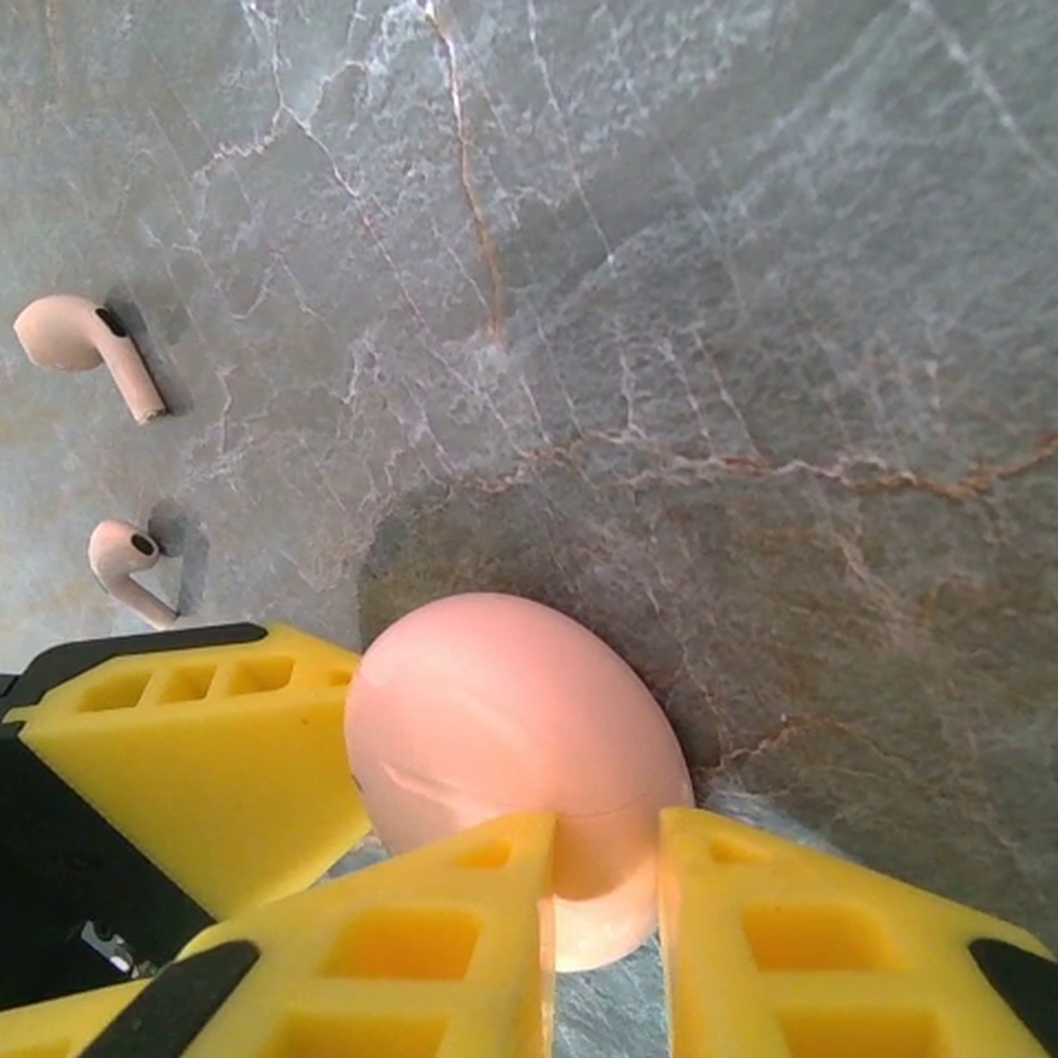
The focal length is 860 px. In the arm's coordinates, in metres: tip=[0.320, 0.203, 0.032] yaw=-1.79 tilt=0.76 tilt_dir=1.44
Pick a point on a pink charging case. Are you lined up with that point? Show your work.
Pink charging case: pixel (503, 739)
Going straight down, the gripper lands at: (617, 842)
Gap right in the image ≈ -0.014 m
Gap up in the image ≈ 0.008 m
Image right, in the arm's axes = (cos(yaw), sin(yaw)) = (cos(-1.79), sin(-1.79)) = (-0.217, -0.976)
Image up, in the arm's axes = (-sin(yaw), cos(yaw)) = (0.976, -0.217)
Move = gap right × image right + gap up × image up = -0.014 × (-0.217, -0.976) + 0.008 × (0.976, -0.217) = (0.011, 0.012) m
New position = tip + move = (0.320, 0.203) + (0.011, 0.012) = (0.331, 0.215) m
Length of the move = √(0.011² + 0.012²) = 0.016 m
Lined up (within 0.02 m)? 0.016 < 0.02, so yes
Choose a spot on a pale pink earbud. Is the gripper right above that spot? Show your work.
Pale pink earbud: pixel (91, 340)
Going straight down, the gripper lands at: (617, 842)
Gap right in the image ≈ -0.146 m
Gap up in the image ≈ 0.024 m
Image right, in the arm's axes = (cos(yaw), sin(yaw)) = (cos(-1.79), sin(-1.79)) = (-0.217, -0.976)
Image up, in the arm's axes = (-sin(yaw), cos(yaw)) = (0.976, -0.217)
Move = gap right × image right + gap up × image up = -0.146 × (-0.217, -0.976) + 0.024 × (0.976, -0.217) = (0.055, 0.137) m
New position = tip + move = (0.320, 0.203) + (0.055, 0.137) = (0.375, 0.340) m
Length of the move = √(0.055² + 0.137²) = 0.148 m
Lined up (within 0.02 m)? 0.148 ≥ 0.02, so no
